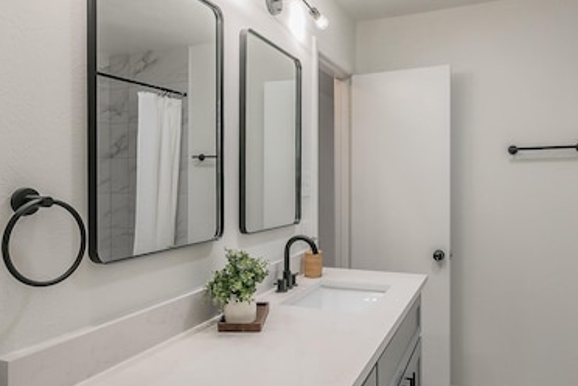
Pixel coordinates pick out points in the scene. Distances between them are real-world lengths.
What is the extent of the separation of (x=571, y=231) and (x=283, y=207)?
1.66 meters

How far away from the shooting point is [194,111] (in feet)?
4.46

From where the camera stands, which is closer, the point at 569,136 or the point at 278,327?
the point at 278,327

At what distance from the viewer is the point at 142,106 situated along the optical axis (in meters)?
1.15

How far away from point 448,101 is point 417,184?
505 millimetres

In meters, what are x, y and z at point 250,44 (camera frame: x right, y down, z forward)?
(-0.14, -0.56, 1.64)

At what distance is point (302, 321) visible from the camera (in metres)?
1.34

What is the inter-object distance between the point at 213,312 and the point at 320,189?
2.00 meters

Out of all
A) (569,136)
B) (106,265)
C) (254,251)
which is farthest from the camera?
(569,136)

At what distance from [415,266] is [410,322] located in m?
0.97

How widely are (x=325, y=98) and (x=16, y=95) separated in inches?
103

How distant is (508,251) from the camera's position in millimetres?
2515

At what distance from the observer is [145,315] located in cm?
113

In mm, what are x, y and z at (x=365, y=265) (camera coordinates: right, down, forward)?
(480, 445, 2718)

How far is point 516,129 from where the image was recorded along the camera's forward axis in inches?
97.6

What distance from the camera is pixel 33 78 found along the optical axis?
90cm

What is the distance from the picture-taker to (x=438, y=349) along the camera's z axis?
2531 mm

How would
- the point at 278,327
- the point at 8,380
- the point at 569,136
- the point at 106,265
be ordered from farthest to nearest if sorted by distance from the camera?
1. the point at 569,136
2. the point at 278,327
3. the point at 106,265
4. the point at 8,380

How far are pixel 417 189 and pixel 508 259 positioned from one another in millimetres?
660

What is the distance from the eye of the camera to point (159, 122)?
1.22 m

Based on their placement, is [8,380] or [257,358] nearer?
[8,380]

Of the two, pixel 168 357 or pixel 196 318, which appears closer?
pixel 168 357

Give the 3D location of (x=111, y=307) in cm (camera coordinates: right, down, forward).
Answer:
(-42, 27, 108)
